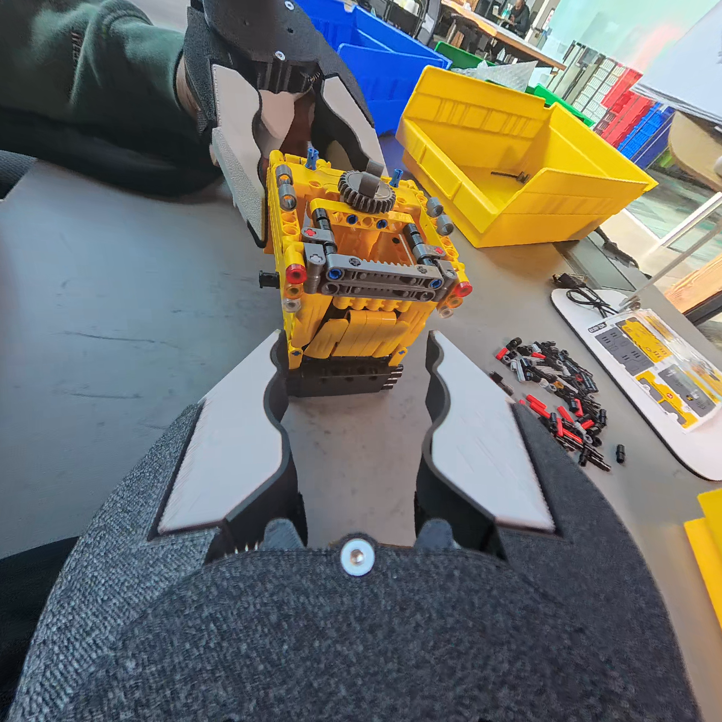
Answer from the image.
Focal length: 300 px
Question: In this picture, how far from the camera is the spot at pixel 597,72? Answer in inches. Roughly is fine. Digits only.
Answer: 153

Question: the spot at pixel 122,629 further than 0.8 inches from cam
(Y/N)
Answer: Y

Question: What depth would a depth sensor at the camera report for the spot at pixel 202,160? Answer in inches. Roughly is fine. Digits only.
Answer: 11

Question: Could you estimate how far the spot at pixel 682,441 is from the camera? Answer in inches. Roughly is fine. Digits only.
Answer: 11

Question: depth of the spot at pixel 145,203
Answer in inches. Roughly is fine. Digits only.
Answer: 10

